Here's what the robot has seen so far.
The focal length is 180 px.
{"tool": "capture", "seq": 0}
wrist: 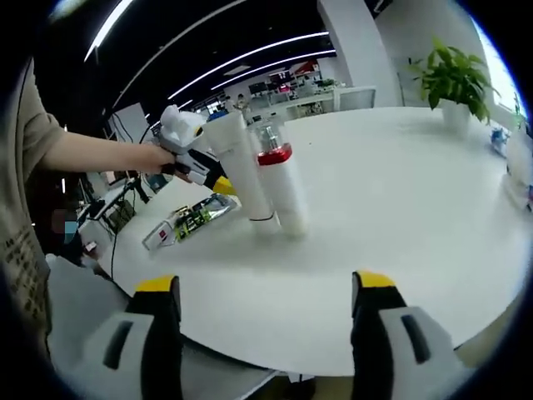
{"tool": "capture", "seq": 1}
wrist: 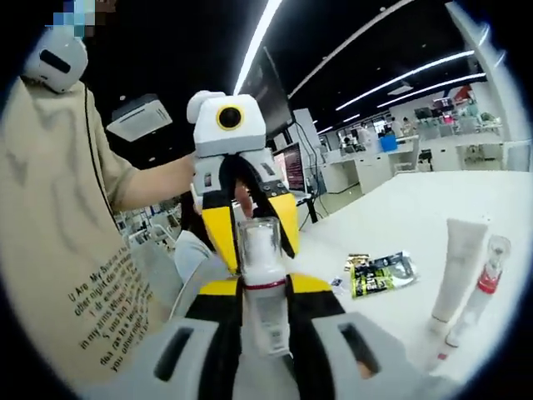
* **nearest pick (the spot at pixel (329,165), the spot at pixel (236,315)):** the spot at pixel (236,315)
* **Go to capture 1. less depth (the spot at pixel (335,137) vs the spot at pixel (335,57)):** the spot at pixel (335,57)
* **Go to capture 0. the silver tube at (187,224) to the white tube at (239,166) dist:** 9.7 inches
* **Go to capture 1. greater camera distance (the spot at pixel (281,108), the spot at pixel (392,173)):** the spot at pixel (392,173)
